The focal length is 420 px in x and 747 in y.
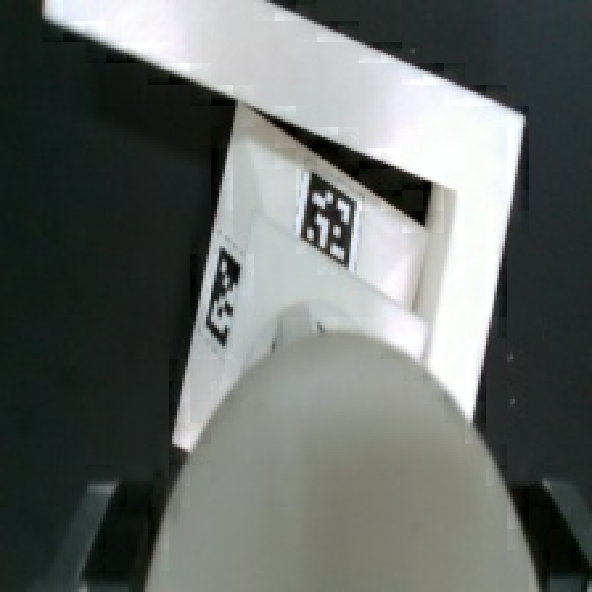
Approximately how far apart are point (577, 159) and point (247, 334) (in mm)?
153

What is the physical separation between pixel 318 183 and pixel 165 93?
7.0 centimetres

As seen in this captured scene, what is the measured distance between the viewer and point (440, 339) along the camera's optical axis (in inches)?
6.30

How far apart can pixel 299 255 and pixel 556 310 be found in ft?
0.44

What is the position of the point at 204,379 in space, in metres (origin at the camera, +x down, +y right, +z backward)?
(0.019, -0.037, -0.162)

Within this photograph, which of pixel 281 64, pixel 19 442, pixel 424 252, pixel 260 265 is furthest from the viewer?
pixel 19 442

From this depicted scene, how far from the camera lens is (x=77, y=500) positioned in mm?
200

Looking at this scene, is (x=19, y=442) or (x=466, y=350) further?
(x=19, y=442)

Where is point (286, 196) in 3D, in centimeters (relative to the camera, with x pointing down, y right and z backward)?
(-2.1, -0.5, -16.4)

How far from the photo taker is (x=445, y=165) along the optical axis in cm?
15.3

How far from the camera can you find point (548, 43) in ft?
0.58

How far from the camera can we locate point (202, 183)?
0.600 ft

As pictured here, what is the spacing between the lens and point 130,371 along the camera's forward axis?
193mm

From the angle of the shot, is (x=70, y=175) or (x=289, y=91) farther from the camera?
(x=70, y=175)

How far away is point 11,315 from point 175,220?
0.261ft

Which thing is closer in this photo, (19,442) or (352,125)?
(352,125)

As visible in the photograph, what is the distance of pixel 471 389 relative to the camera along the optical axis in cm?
16.2

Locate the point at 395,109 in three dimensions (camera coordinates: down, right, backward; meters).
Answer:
(-0.037, 0.034, -0.151)

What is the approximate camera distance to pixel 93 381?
0.634ft

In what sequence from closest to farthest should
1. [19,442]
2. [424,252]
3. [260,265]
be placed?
[260,265]
[424,252]
[19,442]

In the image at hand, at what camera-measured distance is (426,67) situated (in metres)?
0.18

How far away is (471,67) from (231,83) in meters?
0.10

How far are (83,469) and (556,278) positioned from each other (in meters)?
0.22
